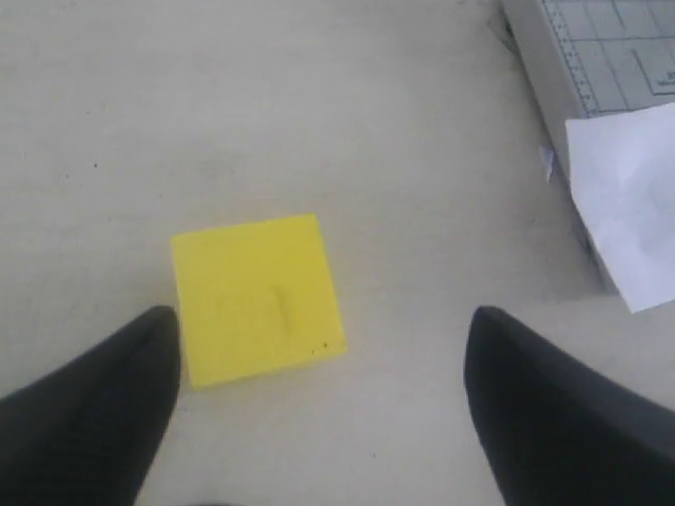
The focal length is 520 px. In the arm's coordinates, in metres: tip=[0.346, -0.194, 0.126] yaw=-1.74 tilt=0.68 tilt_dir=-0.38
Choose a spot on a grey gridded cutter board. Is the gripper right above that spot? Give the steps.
Grey gridded cutter board: at (622, 54)
Spot straight below the gripper: (290, 380)
Offset right in the picture ≈ 0.196 m
Offset up in the picture ≈ 0.192 m
Picture right, in the arm's axes = (cos(yaw), sin(yaw)) = (cos(-1.74), sin(-1.74)) = (-0.168, -0.986)
Picture up, in the arm's axes = (-sin(yaw), cos(yaw)) = (0.986, -0.168)
Move = offset right · picture right + offset up · picture up = 0.196 · (-0.168, -0.986) + 0.192 · (0.986, -0.168) = (0.156, -0.226) m
New position = tip + move = (0.346, -0.194) + (0.156, -0.226) = (0.502, -0.420) m
Distance to move = √(0.156² + (-0.226)²) = 0.275 m
Lined up (within 0.02 m)? 0.275 ≥ 0.02, so no
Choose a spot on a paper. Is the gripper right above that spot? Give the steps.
Paper: at (628, 201)
Spot straight below the gripper: (290, 380)
Offset right in the picture ≈ 0.172 m
Offset up in the picture ≈ 0.090 m
Picture right, in the arm's axes = (cos(yaw), sin(yaw)) = (cos(-1.74), sin(-1.74)) = (-0.168, -0.986)
Picture up, in the arm's axes = (-sin(yaw), cos(yaw)) = (0.986, -0.168)
Move = offset right · picture right + offset up · picture up = 0.172 · (-0.168, -0.986) + 0.090 · (0.986, -0.168) = (0.060, -0.185) m
New position = tip + move = (0.346, -0.194) + (0.060, -0.185) = (0.406, -0.379) m
Distance to move = √(0.060² + (-0.185)²) = 0.194 m
Lined up (within 0.02 m)? 0.194 ≥ 0.02, so no
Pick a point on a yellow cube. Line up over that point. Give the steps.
Yellow cube: at (258, 296)
Spot straight below the gripper: (290, 380)
Offset right in the picture ≈ -0.018 m
Offset up in the picture ≈ 0.029 m
Picture right, in the arm's axes = (cos(yaw), sin(yaw)) = (cos(-1.74), sin(-1.74)) = (-0.168, -0.986)
Picture up, in the arm's axes = (-sin(yaw), cos(yaw)) = (0.986, -0.168)
Move = offset right · picture right + offset up · picture up = -0.018 · (-0.168, -0.986) + 0.029 · (0.986, -0.168) = (0.032, 0.013) m
New position = tip + move = (0.346, -0.194) + (0.032, 0.013) = (0.378, -0.181) m
Distance to move = √(0.032² + 0.013²) = 0.035 m
Lined up already (within 0.02 m)? 0.035 ≥ 0.02, so no
